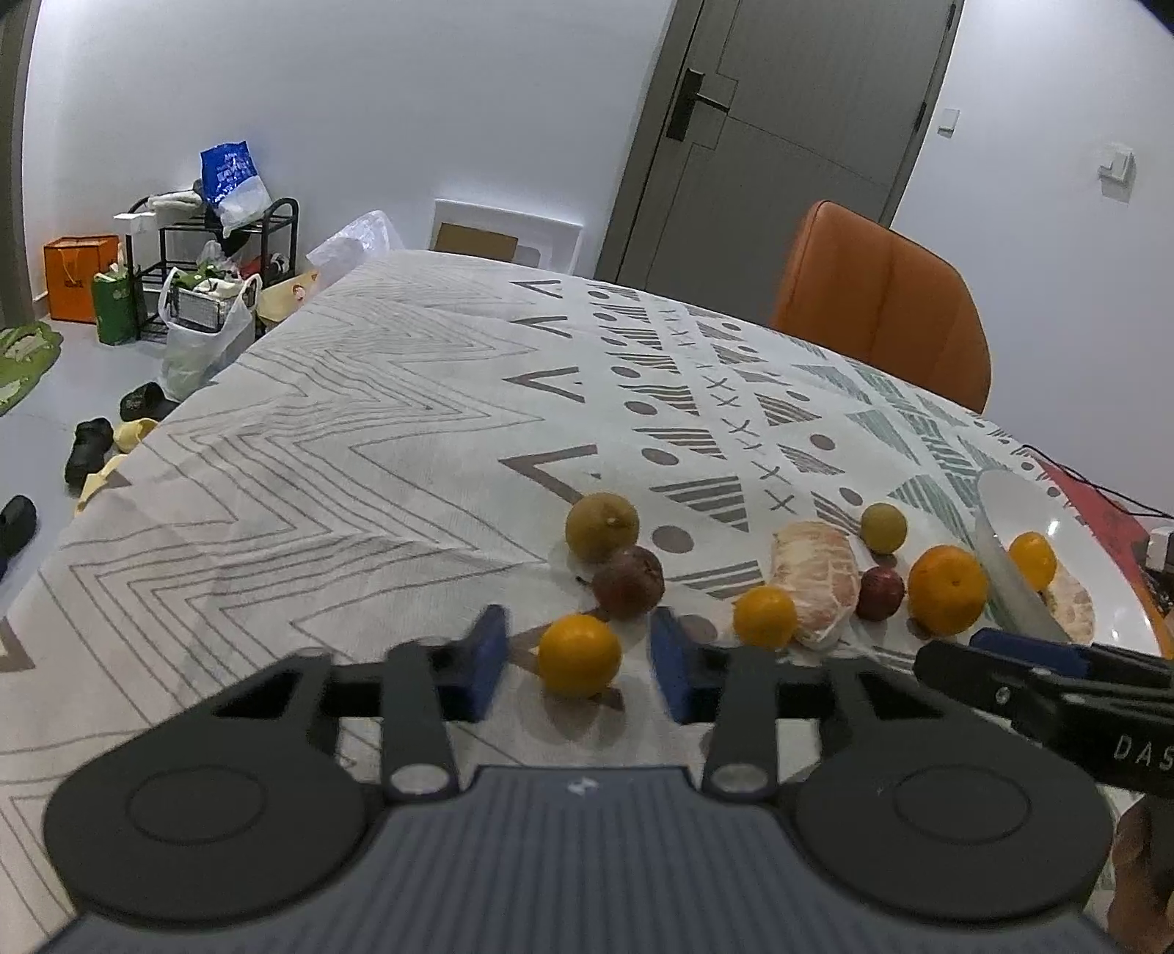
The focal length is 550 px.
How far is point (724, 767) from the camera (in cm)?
6.2
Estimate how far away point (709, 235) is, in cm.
154.8
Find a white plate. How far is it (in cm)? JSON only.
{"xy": [1017, 505], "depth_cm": 30.6}
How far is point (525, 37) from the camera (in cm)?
115.9
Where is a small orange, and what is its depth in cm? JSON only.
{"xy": [947, 581], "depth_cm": 20.7}
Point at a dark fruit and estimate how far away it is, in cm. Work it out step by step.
Location: (629, 584)
Opposite edges: (596, 599), (661, 566)
Apparent size = √((661 - 596)² + (599 - 566)²) = 73 px
Actual size ≈ 2.5 cm
Distance from the camera = focal length × actual size / apparent size = 550 × 2.5 / 73 = 18.8 cm
